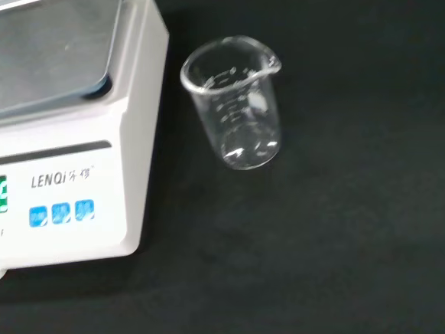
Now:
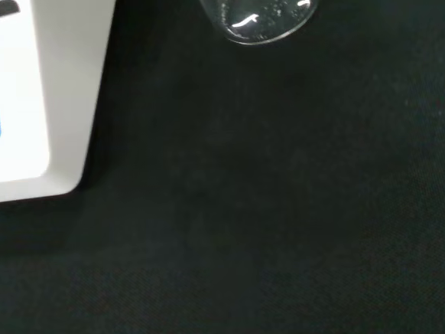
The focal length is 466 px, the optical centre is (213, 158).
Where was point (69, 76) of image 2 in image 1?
[132, 184]
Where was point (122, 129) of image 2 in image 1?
[160, 216]
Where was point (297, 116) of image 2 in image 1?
[267, 212]
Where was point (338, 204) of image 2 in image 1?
[291, 262]
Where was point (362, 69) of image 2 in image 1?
[304, 187]
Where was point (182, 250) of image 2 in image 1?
[200, 290]
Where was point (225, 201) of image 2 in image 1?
[226, 260]
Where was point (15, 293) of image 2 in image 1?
[92, 318]
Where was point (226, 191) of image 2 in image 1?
[227, 255]
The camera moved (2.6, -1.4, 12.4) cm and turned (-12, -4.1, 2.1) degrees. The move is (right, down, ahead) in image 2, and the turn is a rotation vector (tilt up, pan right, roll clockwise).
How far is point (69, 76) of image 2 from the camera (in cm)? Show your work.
Same point in image 1: (132, 184)
Lens distortion: small
Without the rotation = (132, 184) rotated by (12, 4.1, -2.1) degrees = (165, 88)
Disparity in x = 165 − 69 = 96 px
Pixels from centre = 165 − 213 = -48 px
Depth = (focal length × move right − pixels from centre × move ahead) ÷ disparity = (466 × 2.6 − (-48) × 12.4) ÷ 96 = (1211.6 − (-595.2)) ÷ 96 = 1806.8 ÷ 96 = 18.8 cm
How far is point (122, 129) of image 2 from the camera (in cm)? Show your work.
Same point in image 1: (160, 216)
Lens distortion: small
Without the rotation = (160, 216) rotated by (12, 4.1, -2.1) degrees = (194, 119)
Disparity in x = 194 − 122 = 72 px
Pixels from centre = 194 − 213 = -19 px
Depth = (focal length × move right − pixels from centre × move ahead) ÷ disparity = (466 × 2.6 − (-19) × 12.4) ÷ 72 = (1211.6 − (-235.6)) ÷ 72 = 1447.2 ÷ 72 = 20.1 cm
